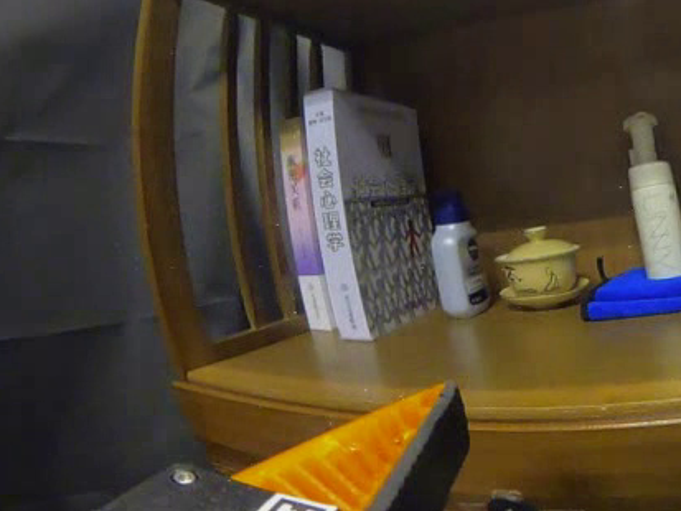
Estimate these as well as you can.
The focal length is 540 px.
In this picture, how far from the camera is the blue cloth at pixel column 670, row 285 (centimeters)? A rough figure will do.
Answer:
Looks like 37cm.
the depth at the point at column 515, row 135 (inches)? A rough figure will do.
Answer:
Around 23in.
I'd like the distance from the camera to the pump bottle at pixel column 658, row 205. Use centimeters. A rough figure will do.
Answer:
Roughly 42cm.
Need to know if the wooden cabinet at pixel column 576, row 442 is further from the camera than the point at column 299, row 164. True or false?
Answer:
false
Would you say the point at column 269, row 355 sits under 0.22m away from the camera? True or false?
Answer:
false
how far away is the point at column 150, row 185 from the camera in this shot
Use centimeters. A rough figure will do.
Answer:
It's 41cm away.
